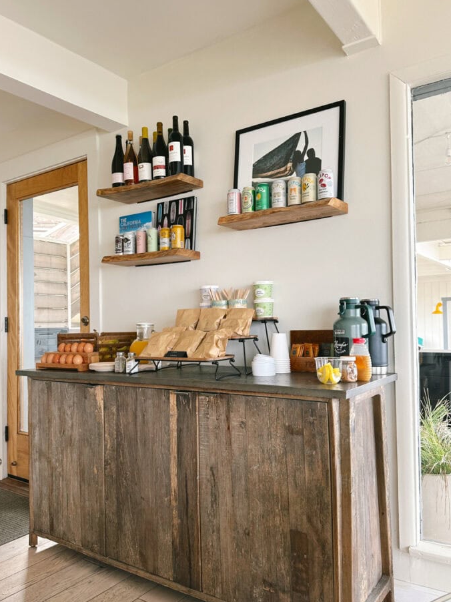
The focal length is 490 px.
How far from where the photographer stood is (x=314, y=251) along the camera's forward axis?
88.5 inches

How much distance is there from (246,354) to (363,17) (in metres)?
1.52

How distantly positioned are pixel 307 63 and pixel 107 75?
4.08ft

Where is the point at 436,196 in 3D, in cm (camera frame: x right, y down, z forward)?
(85, -42, 202)

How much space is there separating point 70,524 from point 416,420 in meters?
1.65

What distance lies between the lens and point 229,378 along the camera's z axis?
1.95m

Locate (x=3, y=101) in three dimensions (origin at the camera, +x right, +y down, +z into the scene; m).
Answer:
(-1.44, -1.30, 3.22)

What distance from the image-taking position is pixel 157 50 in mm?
2713

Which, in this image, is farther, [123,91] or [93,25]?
[123,91]

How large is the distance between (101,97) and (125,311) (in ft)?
4.06

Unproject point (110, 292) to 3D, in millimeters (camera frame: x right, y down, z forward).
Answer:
(-712, -51, 3032)

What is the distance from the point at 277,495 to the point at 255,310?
875 millimetres

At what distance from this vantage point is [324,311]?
222cm

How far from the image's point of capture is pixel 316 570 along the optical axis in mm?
1590

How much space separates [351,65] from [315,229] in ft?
2.34

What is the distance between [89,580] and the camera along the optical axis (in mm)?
2141

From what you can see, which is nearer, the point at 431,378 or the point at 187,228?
the point at 431,378

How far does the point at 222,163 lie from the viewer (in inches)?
101

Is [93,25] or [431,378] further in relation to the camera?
[93,25]

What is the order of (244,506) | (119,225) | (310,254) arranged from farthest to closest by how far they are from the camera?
1. (119,225)
2. (310,254)
3. (244,506)

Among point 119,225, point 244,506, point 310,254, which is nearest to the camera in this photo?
point 244,506

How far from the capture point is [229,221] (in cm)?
232

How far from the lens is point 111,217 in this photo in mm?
3041
